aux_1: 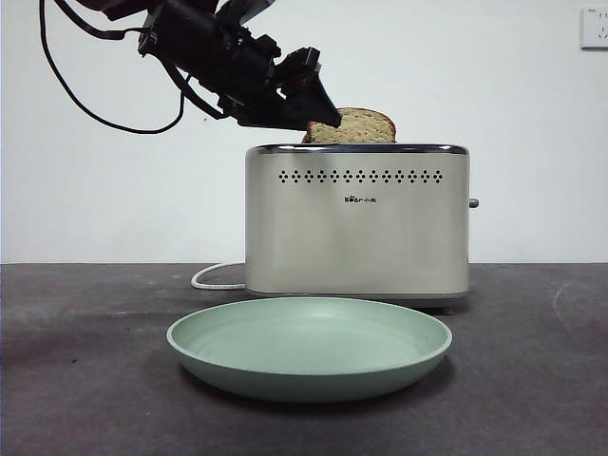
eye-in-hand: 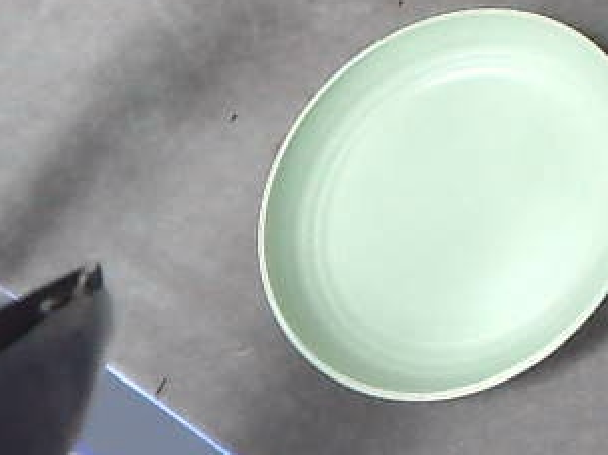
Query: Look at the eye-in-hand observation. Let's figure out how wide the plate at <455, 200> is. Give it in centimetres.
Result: about 19.7 cm
